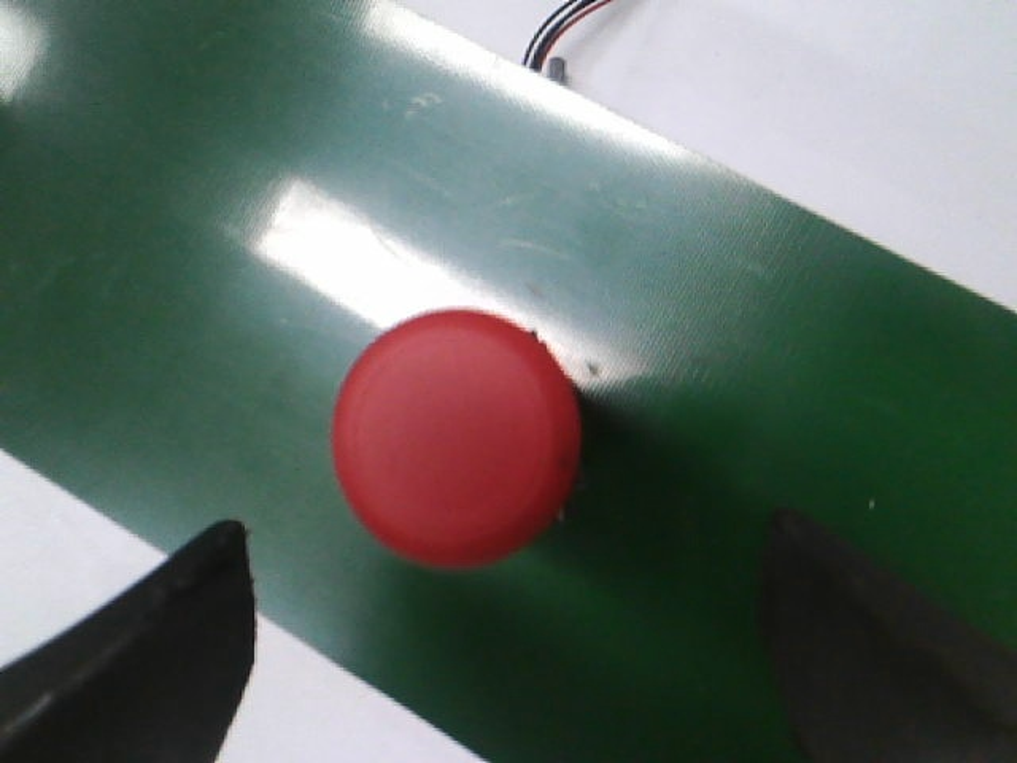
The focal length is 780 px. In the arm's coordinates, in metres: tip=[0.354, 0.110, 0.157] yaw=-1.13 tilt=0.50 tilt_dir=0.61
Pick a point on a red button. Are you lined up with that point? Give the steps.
Red button: at (456, 422)
Spot straight below the gripper: (551, 537)
Error right in the image ≈ -0.008 m
Error up in the image ≈ 0.024 m
Image right, in the arm's axes = (cos(yaw), sin(yaw)) = (cos(-1.13), sin(-1.13)) = (0.427, -0.904)
Image up, in the arm's axes = (-sin(yaw), cos(yaw)) = (0.904, 0.427)
Move = error right * image right + error up * image up = -0.008 * (0.427, -0.904) + 0.024 * (0.904, 0.427) = (0.018, 0.017) m
Target = tip + move = (0.354, 0.110) + (0.018, 0.017) = (0.372, 0.127) m
Length of the move = sqrt(0.018^2 + 0.017^2) = 0.025 m
Lined up (within 0.02 m)? 0.025 >= 0.02, so no
